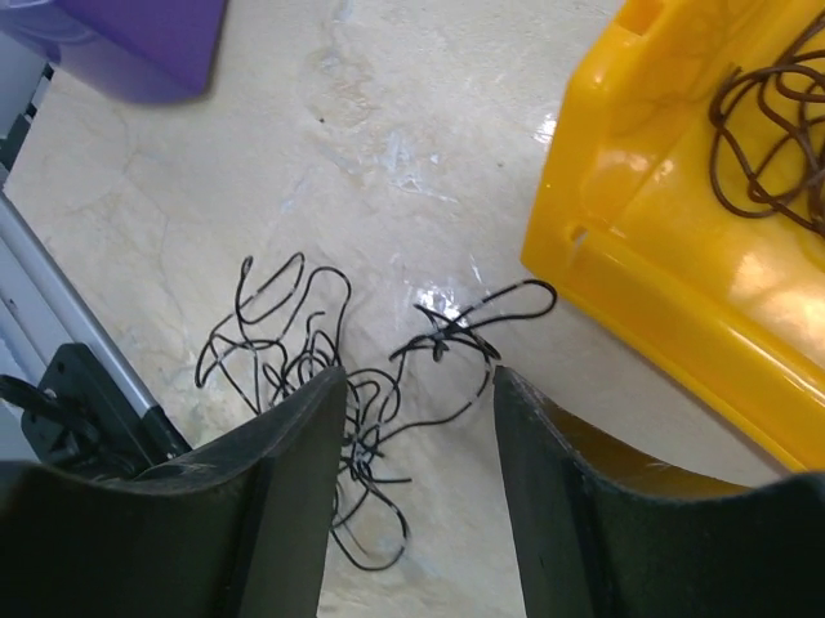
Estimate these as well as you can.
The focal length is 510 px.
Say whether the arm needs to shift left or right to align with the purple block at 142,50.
For the purple block at 142,50, it's left.

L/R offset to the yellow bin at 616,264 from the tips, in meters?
Roughly 0.051 m right.

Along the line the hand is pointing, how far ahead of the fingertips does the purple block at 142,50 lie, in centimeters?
That'd be 14.3 cm.

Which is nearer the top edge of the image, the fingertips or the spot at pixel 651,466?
The fingertips are nearer the top of the image than the spot at pixel 651,466.

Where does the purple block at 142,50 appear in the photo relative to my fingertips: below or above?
In the photo, the purple block at 142,50 is above the fingertips.

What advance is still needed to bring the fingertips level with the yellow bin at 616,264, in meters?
It's 0.012 m.

